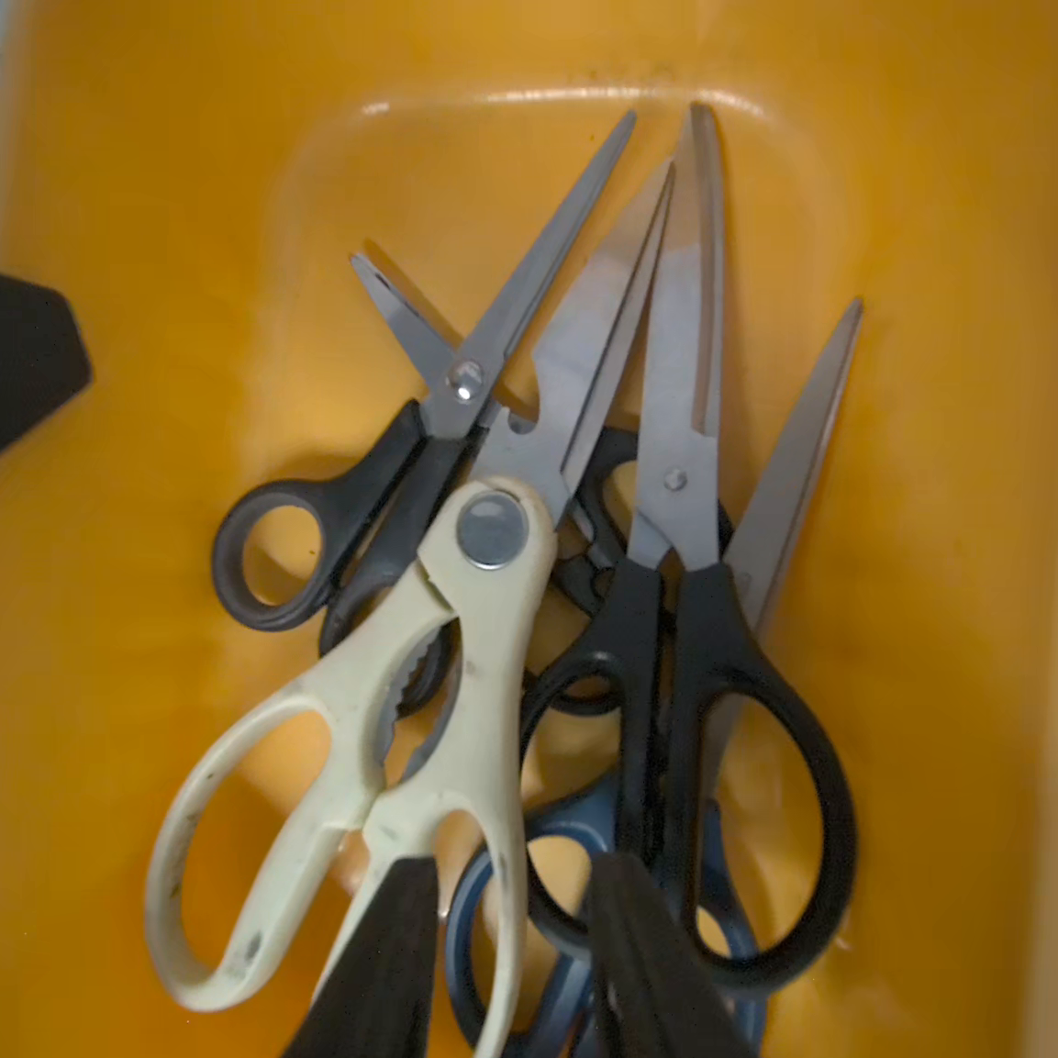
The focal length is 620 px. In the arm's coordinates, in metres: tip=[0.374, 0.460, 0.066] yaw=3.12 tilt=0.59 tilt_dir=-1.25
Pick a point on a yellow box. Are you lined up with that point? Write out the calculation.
Yellow box: at (213, 143)
Spot straight below the gripper: (510, 867)
Gap right in the image ≈ -0.073 m
Gap up in the image ≈ 0.140 m
Image right, in the arm's axes = (cos(yaw), sin(yaw)) = (cos(3.12), sin(3.12)) = (-1.000, 0.022)
Image up, in the arm's axes = (-sin(yaw), cos(yaw)) = (-0.022, -1.000)
Move = gap right · image right + gap up · image up = -0.073 · (-1.000, 0.022) + 0.140 · (-0.022, -1.000) = (0.070, -0.142) m
New position = tip + move = (0.374, 0.460) + (0.070, -0.142) = (0.444, 0.318) m
Length of the move = √(0.070² + (-0.142)²) = 0.158 m
Lined up (within 0.02 m)? 0.158 ≥ 0.02, so no
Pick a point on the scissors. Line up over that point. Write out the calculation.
Scissors: at (396, 484)
Spot straight below the gripper: (510, 867)
Gap right in the image ≈ -0.030 m
Gap up in the image ≈ 0.067 m
Image right, in the arm's axes = (cos(yaw), sin(yaw)) = (cos(3.12), sin(3.12)) = (-1.000, 0.022)
Image up, in the arm's axes = (-sin(yaw), cos(yaw)) = (-0.022, -1.000)
Move = gap right · image right + gap up · image up = -0.030 · (-1.000, 0.022) + 0.067 · (-0.022, -1.000) = (0.029, -0.068) m
New position = tip + move = (0.374, 0.460) + (0.029, -0.068) = (0.403, 0.392) m
Length of the move = √(0.029² + (-0.068)²) = 0.074 m
Already lined up (within 0.02 m)? 0.074 ≥ 0.02, so no
